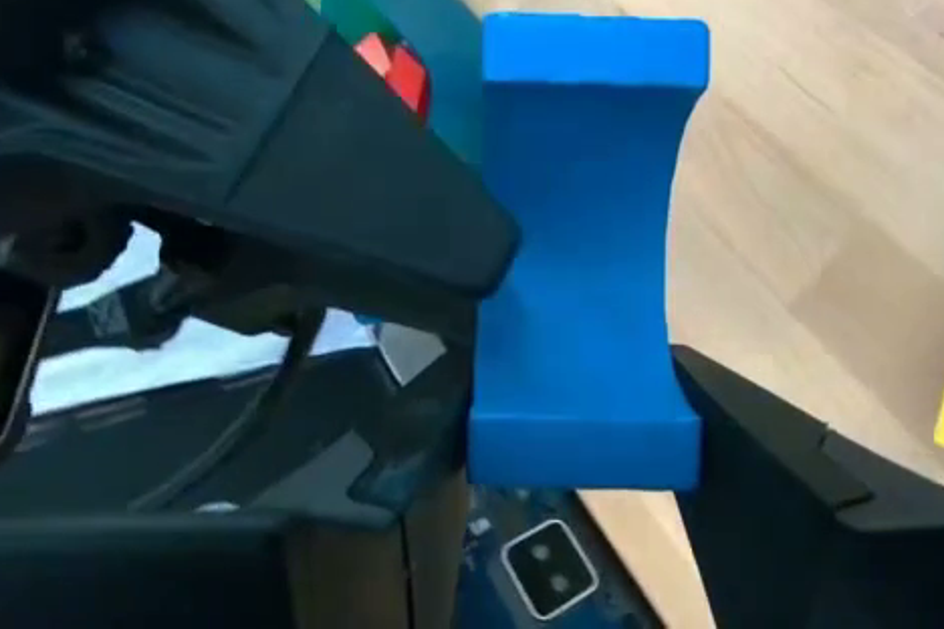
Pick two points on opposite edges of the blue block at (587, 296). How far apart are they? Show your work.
Real span ~ 6.3 cm
Endpoints: (583, 487), (595, 17)
Apparent span = sqrt((595 - 583)**2 + (487 - 17)**2) = 470 px
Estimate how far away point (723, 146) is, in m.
0.261
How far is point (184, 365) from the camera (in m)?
2.217
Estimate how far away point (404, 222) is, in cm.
8.4
